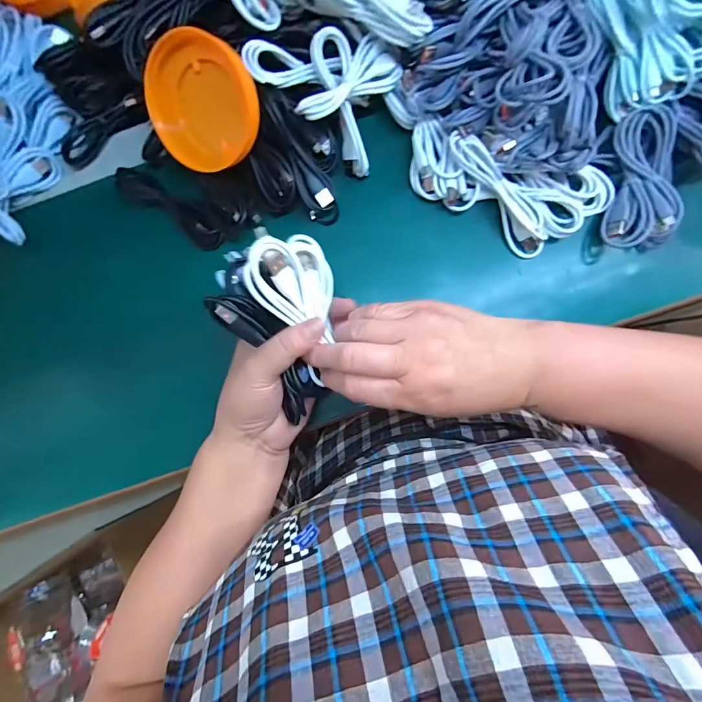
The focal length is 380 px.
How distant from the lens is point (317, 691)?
158 millimetres

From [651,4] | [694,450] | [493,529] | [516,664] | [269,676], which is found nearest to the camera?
[516,664]

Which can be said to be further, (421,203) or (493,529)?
(421,203)

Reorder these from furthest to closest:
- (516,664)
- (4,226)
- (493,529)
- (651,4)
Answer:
(4,226), (651,4), (493,529), (516,664)

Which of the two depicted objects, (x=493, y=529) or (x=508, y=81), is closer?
(x=493, y=529)

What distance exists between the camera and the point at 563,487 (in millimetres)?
199

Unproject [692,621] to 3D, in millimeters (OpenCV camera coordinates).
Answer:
(125, 99, 139)

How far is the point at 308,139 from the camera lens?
0.34 meters

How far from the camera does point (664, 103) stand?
31.6 centimetres

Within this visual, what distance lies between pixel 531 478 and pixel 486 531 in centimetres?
4.1

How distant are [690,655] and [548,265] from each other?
295 mm

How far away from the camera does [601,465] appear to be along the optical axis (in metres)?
0.21

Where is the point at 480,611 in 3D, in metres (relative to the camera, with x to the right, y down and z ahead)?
(0.051, 0.102, 0.148)

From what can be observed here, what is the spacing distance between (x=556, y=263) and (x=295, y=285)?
25.0cm

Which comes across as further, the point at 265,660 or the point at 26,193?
the point at 26,193

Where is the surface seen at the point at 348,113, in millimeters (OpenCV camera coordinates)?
(-3, -207, 330)

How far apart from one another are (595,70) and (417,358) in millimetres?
306

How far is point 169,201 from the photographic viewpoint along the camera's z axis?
0.36m

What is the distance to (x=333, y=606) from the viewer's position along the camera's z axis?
0.18m

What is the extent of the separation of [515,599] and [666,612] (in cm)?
5.5

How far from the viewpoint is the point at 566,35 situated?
30.6 cm

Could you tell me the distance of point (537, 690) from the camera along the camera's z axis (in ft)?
0.42

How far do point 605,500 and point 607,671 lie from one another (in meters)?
0.08
